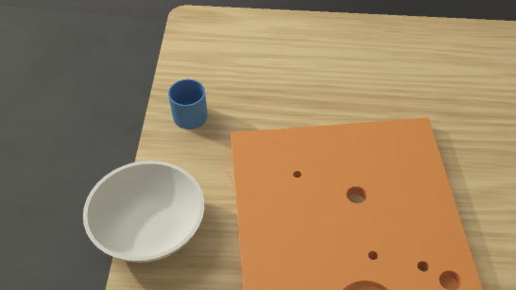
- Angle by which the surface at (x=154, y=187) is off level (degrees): 45 degrees
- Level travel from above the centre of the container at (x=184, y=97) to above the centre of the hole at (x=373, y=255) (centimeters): 21.0 centimeters
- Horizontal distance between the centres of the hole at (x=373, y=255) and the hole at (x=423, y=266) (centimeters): 3.8 centimeters
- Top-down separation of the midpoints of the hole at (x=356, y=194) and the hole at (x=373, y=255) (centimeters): 5.6 centimeters
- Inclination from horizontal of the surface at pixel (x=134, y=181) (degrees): 55 degrees
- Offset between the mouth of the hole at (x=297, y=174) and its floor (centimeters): 0.7 centimeters
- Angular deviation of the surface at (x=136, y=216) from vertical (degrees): 90 degrees
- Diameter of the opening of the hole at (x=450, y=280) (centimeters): 1.6 centimeters
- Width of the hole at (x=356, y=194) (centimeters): 1.7 centimeters
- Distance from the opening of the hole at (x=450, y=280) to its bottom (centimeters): 0.9 centimeters
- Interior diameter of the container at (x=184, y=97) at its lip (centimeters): 2.9 centimeters
